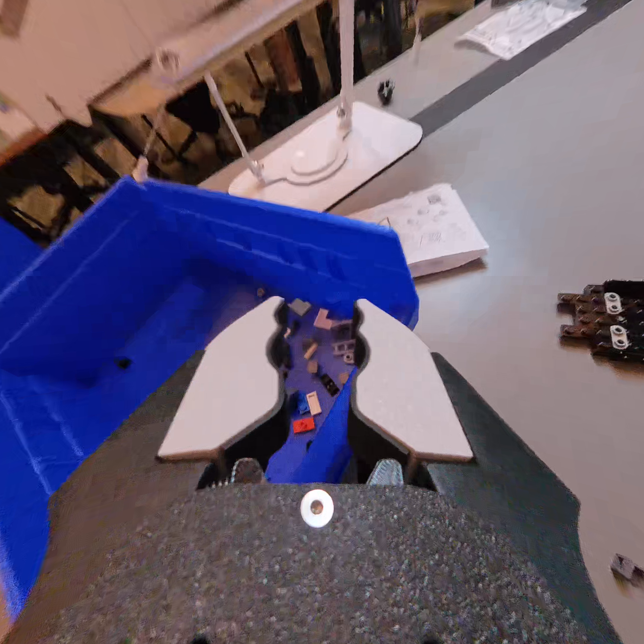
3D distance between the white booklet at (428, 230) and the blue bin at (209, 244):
21.2 cm
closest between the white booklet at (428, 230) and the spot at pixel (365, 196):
the white booklet at (428, 230)
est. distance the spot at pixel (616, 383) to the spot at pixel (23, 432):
37.5 cm
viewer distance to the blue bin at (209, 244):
27.5 cm
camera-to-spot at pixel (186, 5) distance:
17.1 cm
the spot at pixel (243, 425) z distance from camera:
6.7 cm
